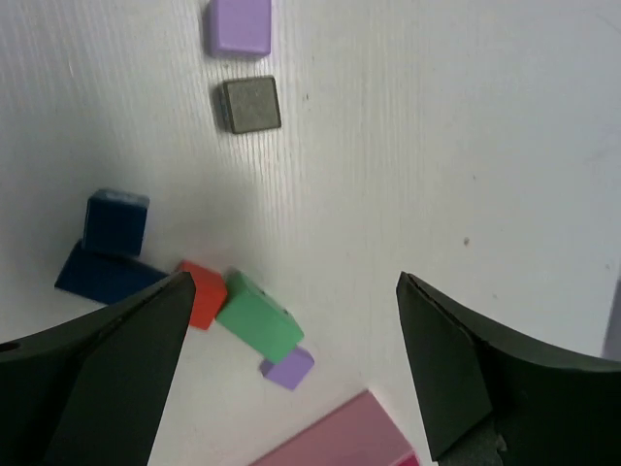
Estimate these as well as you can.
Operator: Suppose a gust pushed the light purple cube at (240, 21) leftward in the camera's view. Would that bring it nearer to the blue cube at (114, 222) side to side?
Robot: Yes
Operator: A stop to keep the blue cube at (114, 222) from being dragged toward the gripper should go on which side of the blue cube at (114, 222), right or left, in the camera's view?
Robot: Right
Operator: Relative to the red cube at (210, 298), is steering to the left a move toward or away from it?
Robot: Toward
